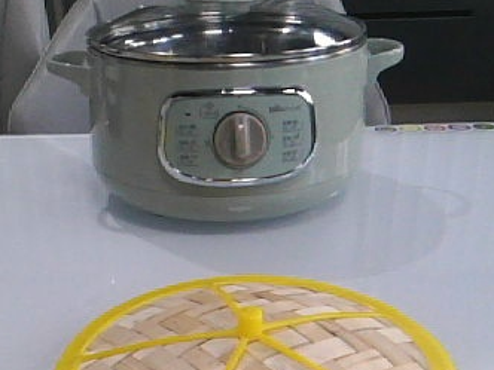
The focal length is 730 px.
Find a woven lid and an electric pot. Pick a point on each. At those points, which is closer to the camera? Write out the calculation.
Woven lid: pixel (204, 360), depth: about 37.9 cm
Electric pot: pixel (226, 94), depth: about 53.7 cm
Compare the depths: 37.9 < 53.7
Closer: woven lid
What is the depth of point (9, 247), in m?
0.597
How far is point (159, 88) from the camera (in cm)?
54.7
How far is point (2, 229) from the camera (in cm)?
62.8
